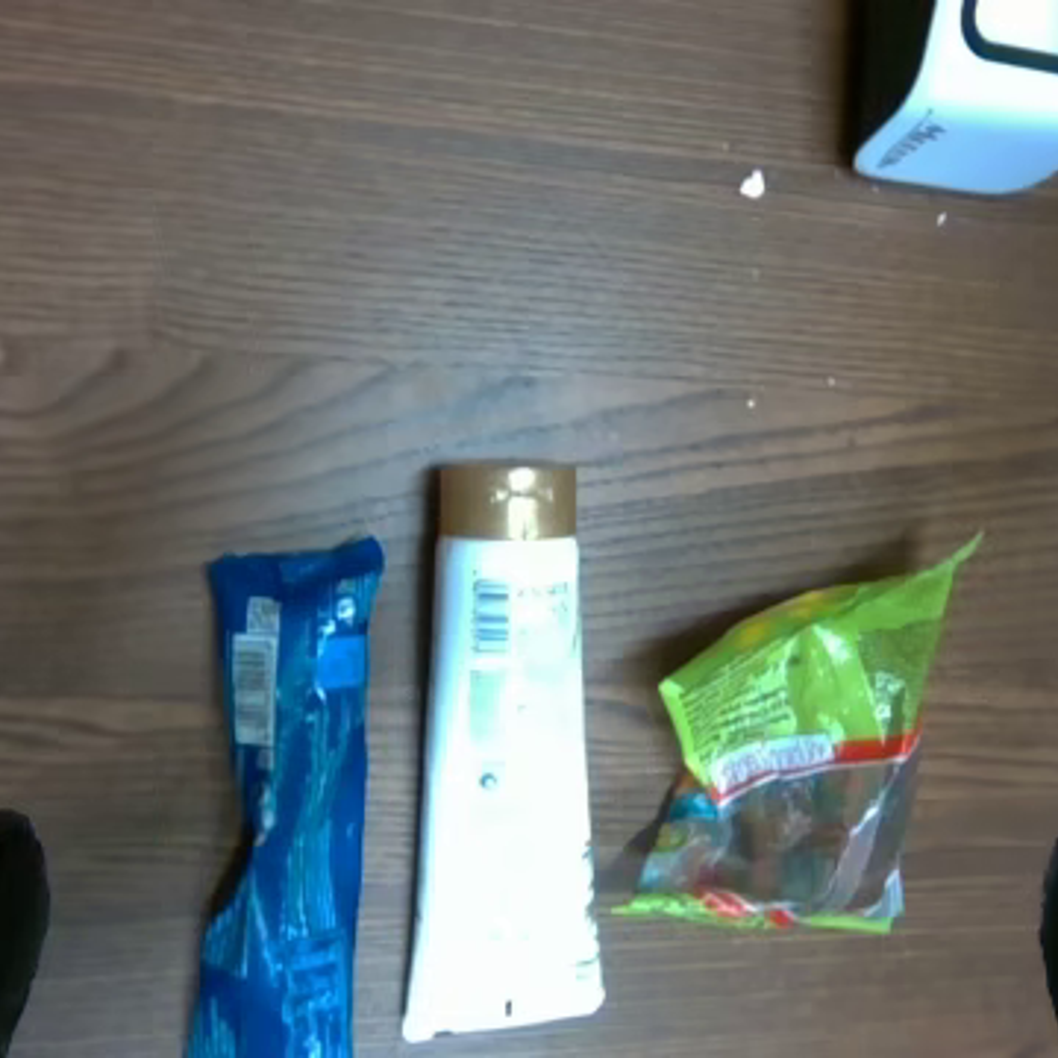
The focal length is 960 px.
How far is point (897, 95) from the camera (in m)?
0.36
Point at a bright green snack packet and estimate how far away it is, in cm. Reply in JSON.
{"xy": [794, 703], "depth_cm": 35.3}
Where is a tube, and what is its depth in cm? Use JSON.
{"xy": [506, 941], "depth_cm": 34.8}
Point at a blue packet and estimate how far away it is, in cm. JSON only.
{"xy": [289, 598], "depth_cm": 32.4}
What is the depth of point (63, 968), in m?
0.33
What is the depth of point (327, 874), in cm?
33.0
